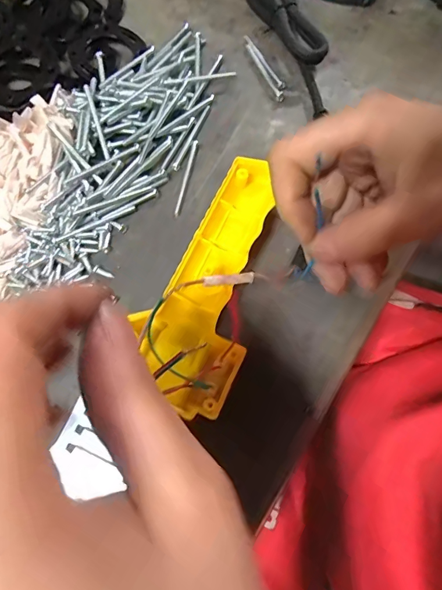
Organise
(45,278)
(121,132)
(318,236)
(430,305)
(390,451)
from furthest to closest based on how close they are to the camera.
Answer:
(430,305)
(390,451)
(121,132)
(45,278)
(318,236)

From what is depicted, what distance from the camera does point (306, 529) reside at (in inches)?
13.65

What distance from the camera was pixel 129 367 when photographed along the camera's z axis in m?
0.10

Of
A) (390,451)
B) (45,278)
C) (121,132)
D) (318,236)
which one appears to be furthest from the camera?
(390,451)

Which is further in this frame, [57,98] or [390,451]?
[390,451]

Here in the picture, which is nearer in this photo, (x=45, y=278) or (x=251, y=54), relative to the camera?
(x=45, y=278)

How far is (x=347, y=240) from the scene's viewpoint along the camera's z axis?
177mm

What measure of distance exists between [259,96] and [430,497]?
31.7 cm

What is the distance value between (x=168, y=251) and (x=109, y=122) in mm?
102

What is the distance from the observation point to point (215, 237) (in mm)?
244

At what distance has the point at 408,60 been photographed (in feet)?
0.99

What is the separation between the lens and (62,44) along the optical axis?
0.30 m

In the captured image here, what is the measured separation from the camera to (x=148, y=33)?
1.033 ft

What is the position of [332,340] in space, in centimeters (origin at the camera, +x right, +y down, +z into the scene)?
(6.9, 2.8, 24.1)

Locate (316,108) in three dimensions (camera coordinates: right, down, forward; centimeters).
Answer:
(6.9, -13.4, 27.9)

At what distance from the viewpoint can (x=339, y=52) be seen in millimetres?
300

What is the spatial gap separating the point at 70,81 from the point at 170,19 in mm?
99

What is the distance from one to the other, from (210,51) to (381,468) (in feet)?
1.18

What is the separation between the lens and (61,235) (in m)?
0.25

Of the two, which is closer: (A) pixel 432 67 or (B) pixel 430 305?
(A) pixel 432 67

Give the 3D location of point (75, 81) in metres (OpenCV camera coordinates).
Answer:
(-0.108, -0.159, 0.290)

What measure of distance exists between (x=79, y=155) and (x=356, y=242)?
0.629 feet

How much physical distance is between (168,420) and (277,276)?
0.539 ft
